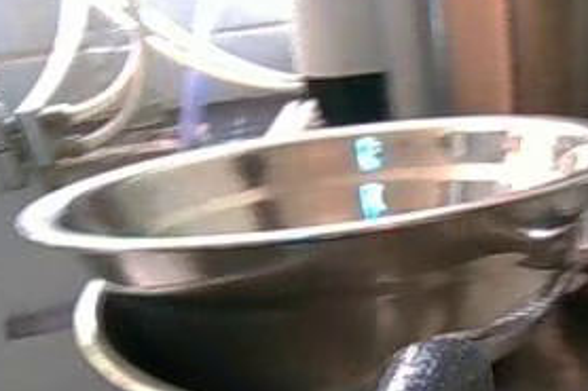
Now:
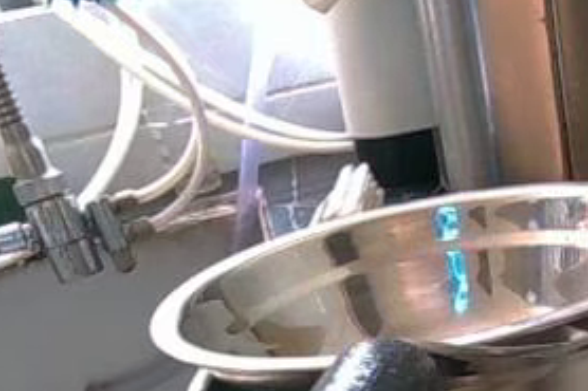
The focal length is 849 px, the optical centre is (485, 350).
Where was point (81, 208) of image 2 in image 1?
[7, 119]
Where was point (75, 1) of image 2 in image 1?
out of view
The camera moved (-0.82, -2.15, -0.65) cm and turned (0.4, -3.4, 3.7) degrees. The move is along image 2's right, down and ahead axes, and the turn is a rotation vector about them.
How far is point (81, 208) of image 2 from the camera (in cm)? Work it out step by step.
Match in image 1: (7, 119)
Lens distortion: too large to triangulate
Depth ≈ 41.8 cm
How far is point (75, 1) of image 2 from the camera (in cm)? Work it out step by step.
Match in image 1: out of view, so can't triangulate
Depth ≈ 40.6 cm
